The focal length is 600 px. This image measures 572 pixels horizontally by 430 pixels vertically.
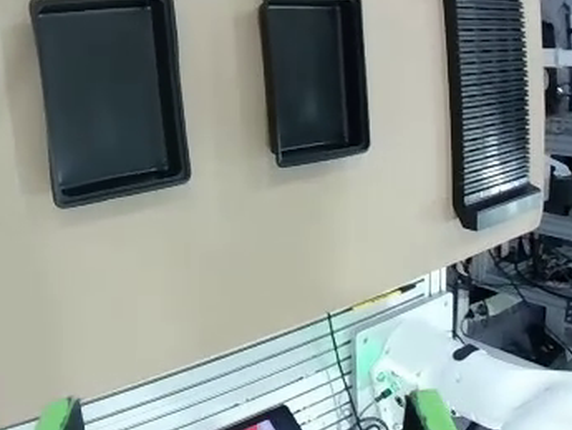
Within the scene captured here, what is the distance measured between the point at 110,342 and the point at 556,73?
2447 mm

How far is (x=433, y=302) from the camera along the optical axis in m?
1.083

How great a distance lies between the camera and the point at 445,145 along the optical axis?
839 mm

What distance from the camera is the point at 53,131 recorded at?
504 millimetres

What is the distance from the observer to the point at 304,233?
0.716 m

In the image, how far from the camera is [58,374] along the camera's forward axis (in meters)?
0.566

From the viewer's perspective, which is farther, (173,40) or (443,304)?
(443,304)

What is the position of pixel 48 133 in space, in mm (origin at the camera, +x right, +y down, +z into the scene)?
(-209, -73, 499)

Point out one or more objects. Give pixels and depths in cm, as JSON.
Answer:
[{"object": "trays", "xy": [108, 97], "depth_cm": 54.7}, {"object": "rack", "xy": [491, 58], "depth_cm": 84.4}]

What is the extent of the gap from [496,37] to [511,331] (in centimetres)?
205.3

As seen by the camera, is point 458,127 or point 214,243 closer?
point 214,243

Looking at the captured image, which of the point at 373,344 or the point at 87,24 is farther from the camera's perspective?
the point at 373,344

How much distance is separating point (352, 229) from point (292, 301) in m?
0.121

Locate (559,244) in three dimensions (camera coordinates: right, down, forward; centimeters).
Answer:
(110.3, 11.6, 223.7)

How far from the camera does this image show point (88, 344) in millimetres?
580

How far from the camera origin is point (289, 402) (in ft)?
3.076

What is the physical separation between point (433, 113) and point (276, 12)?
0.949 ft

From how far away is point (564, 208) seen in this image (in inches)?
92.71
